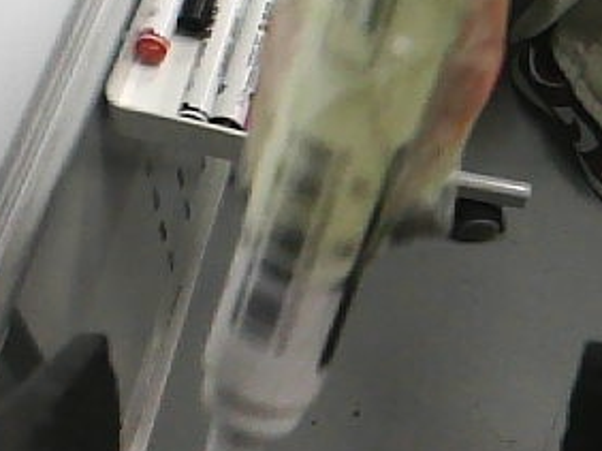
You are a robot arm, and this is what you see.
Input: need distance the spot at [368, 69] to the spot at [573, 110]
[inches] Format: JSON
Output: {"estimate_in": 48}
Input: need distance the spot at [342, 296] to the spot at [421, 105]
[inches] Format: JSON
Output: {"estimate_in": 1}
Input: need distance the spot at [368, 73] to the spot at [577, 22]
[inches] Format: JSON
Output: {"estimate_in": 46}
